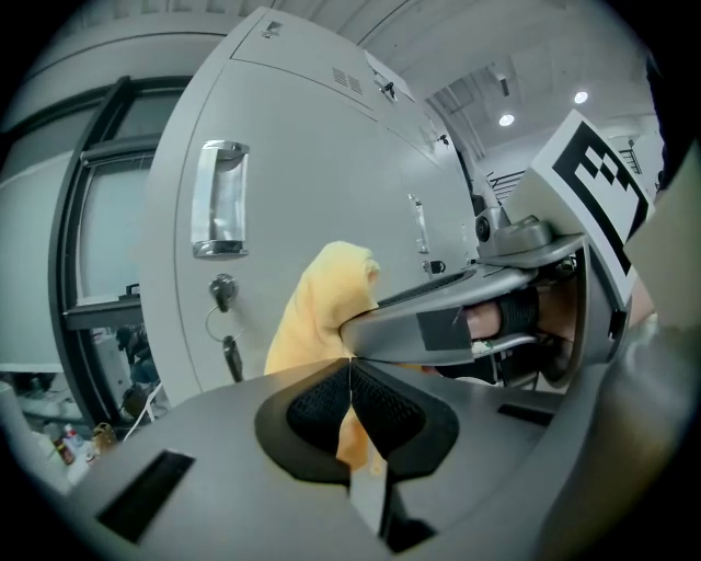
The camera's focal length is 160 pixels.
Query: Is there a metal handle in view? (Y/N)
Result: Y
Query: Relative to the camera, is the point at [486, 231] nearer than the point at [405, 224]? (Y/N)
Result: Y
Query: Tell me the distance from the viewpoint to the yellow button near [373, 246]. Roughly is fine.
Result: no yellow button in view
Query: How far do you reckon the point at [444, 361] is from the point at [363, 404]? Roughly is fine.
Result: roughly 2 inches
